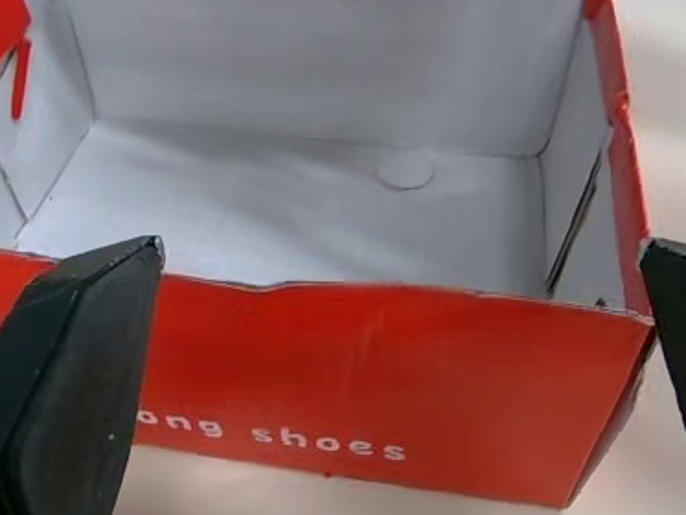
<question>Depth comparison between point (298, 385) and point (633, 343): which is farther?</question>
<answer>point (298, 385)</answer>
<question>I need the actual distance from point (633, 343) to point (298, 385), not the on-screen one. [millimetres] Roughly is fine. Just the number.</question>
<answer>75</answer>
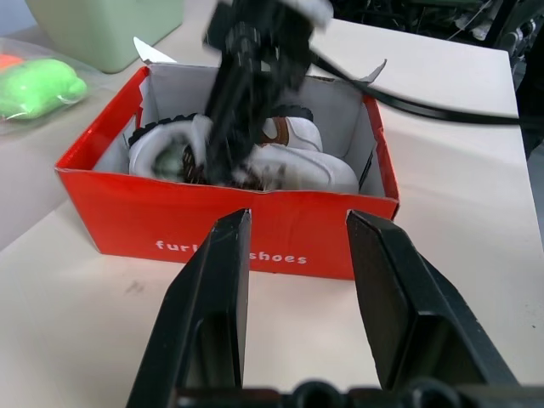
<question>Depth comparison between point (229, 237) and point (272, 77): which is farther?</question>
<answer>point (272, 77)</answer>
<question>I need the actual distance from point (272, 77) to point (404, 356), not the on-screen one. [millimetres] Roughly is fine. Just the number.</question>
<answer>155</answer>
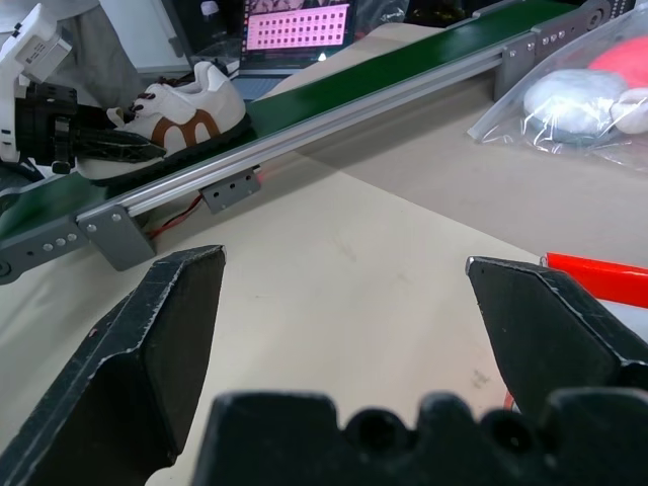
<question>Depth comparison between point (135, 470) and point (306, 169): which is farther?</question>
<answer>point (306, 169)</answer>
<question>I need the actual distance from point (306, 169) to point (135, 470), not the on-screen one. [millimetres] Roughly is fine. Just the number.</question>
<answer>389</answer>
